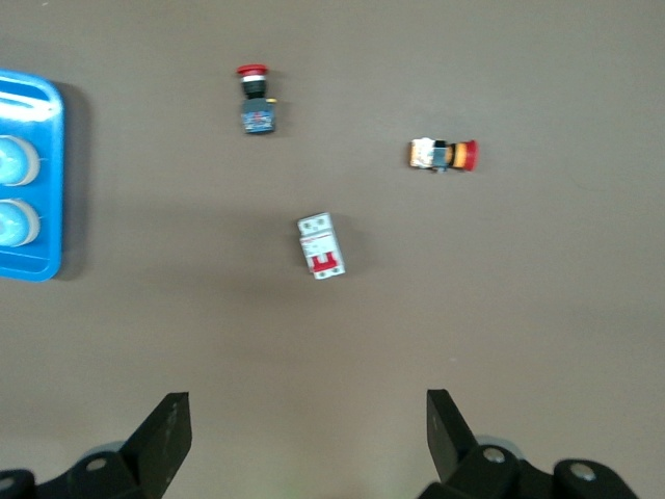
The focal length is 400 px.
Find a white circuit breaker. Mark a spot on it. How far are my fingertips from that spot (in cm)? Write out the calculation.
Where the fingertips would meet: pixel (308, 397), depth ≈ 16.4 cm
White circuit breaker: pixel (319, 244), depth ≈ 47.5 cm
Ahead = object depth - fingertip depth = 47.5 - 16.4 = 31.1 cm
Right of the fingertips ≈ -0.7 cm
Down from the fingertips ≈ -6.7 cm
Total distance = √(ahead² + right² + down²) = √(31.1² + (-0.7)² + (-6.7)²) = 31.8 cm
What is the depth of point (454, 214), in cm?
52.6
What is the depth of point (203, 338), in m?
0.575
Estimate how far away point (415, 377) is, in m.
0.576
